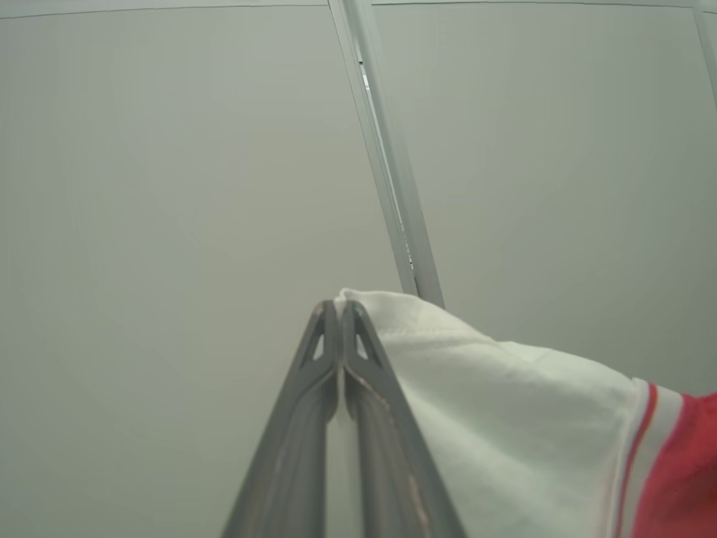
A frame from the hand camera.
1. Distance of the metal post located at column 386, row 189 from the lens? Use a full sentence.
The metal post located at column 386, row 189 sits 25.4 in from the camera.
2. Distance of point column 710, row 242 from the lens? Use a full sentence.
Point column 710, row 242 sits 34.4 in from the camera.
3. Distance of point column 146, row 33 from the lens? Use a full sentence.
Point column 146, row 33 sits 20.9 in from the camera.
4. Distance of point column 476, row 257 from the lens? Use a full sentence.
Point column 476, row 257 sits 27.0 in from the camera.
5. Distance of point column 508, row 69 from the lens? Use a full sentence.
Point column 508, row 69 sits 29.0 in from the camera.
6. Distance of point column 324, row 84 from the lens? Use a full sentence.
Point column 324, row 84 sits 24.2 in from the camera.
